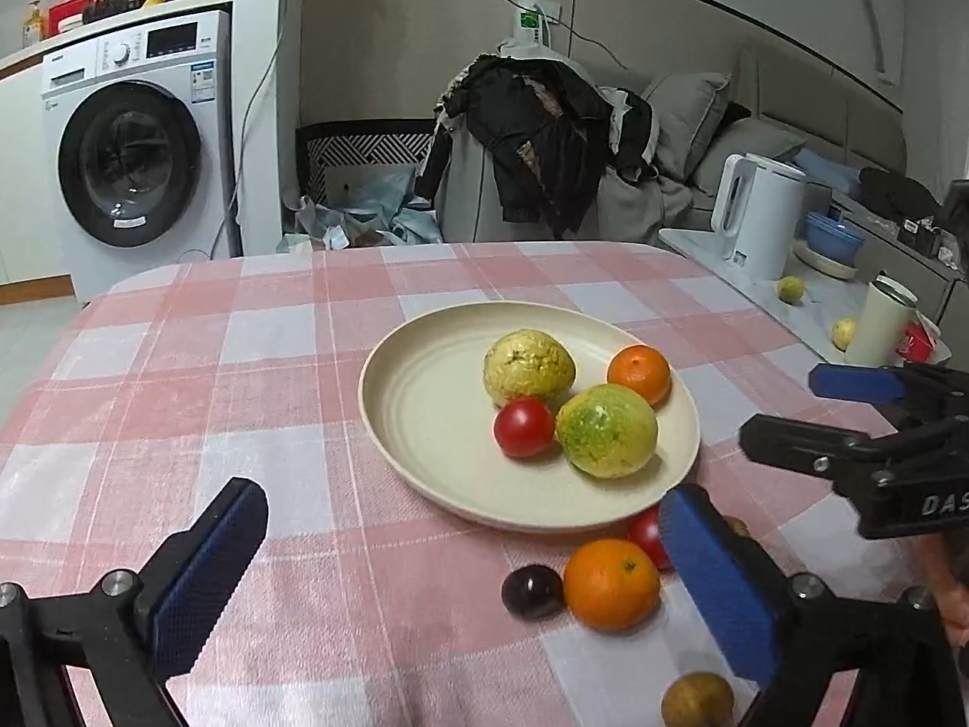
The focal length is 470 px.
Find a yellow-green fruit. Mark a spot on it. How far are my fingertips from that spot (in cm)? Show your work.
Where the fingertips would meet: pixel (463, 470), depth ≈ 13.1 cm
Yellow-green fruit: pixel (523, 365), depth ≈ 25.9 cm
Ahead = object depth − fingertip depth = 25.9 − 13.1 = 12.8 cm
Right of the fingertips ≈ 3.3 cm
Down from the fingertips ≈ -2.4 cm
Distance = √(ahead² + right² + down²) = √(12.8² + 3.3² + (-2.4)²) = 13.4 cm
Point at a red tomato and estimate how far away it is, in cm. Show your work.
Location: (523, 427)
Edges: (493, 427), (553, 427)
Size in the image = 553 − 493 = 60 px
Physical size ≈ 3.2 cm
Distance from the camera = focal length × physical size / size in the image = 470 × 3.2 / 60 = 25.1 cm
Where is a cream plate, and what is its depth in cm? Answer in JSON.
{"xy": [426, 407], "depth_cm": 28.1}
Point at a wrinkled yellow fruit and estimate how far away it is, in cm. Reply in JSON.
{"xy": [842, 331], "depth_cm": 54.0}
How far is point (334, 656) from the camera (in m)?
0.154
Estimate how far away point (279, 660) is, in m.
0.148
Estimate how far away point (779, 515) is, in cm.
21.7
